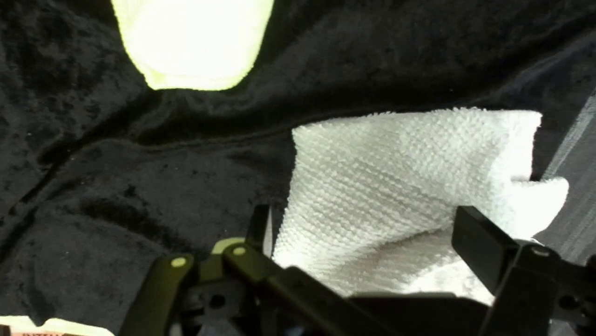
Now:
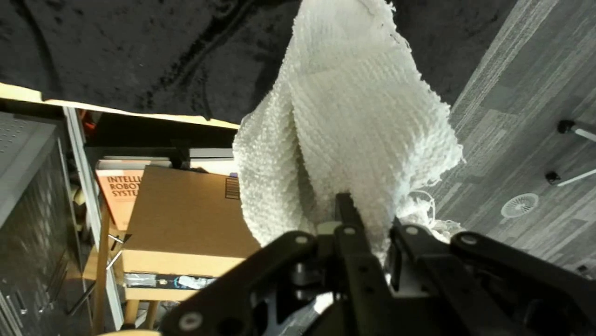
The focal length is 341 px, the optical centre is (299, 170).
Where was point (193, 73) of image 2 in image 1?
[11, 255]
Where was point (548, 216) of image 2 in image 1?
out of view
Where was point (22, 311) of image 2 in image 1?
out of view
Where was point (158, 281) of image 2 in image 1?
out of view
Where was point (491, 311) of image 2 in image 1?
on the gripper
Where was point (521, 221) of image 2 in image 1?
out of view
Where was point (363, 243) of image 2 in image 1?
on the gripper
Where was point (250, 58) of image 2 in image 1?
[103, 236]
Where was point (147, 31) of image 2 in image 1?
out of view
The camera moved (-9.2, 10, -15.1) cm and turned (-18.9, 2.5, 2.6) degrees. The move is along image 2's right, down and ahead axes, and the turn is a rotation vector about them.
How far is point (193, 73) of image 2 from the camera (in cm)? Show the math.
In image 1: (11, 255)
Lens distortion: small
Without the rotation = (11, 255) rotated by (18.9, -2.5, -2.6) degrees = (-4, 155)
Shift in x = -4 − 193 = -197 px
Pixels from centre = -4 − 299 = -303 px
Depth = (focal length × move right − pixels from centre × move ahead) ÷ shift = (341 × (-9.2) − (-303) × (-15.1)) ÷ (-197) = (-3137.2 − 4575.3) ÷ (-197) = -7712.5 ÷ (-197) = 39.1 cm
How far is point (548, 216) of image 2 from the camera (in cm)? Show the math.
In image 1: out of view, so can't triangulate
Estimated depth ≈ 209.9 cm
